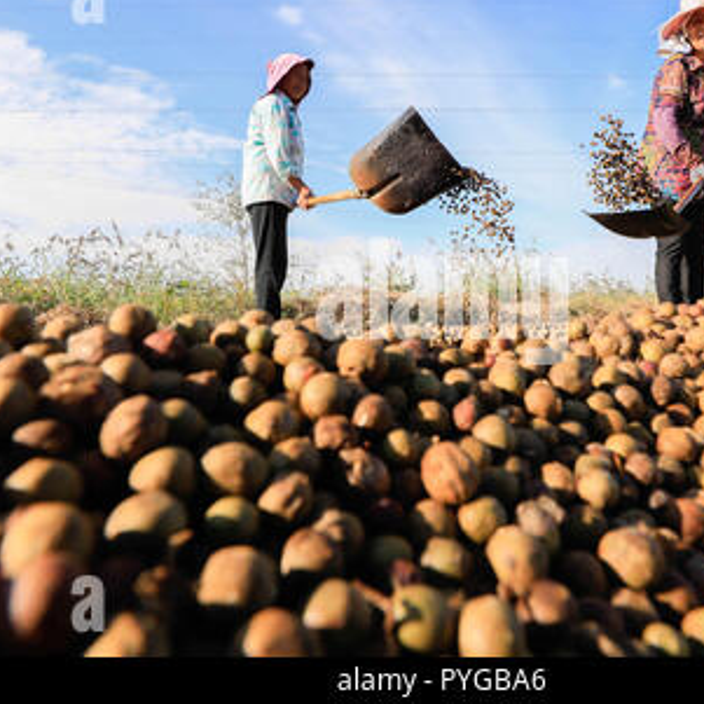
**Is the dark trousers seen at (270, 253) less than 6 m from the camera?
A) Yes
B) No**
A

**the depth at the metal scoop seen at (401, 167)?
A) 3.2 m
B) 1.7 m**
A

**Taking depth into account, what's the distance between the metal scoop seen at (401, 167) and the dark trousers seen at (270, 253)?
A) 0.4 m
B) 1.5 m
C) 0.2 m
D) 0.7 m**
D

**Estimate how far from the lens the wide-brimmed hat seen at (700, 3) is.
A) 10.6 m
B) 7.1 m
C) 3.2 m
D) 4.7 m**
C

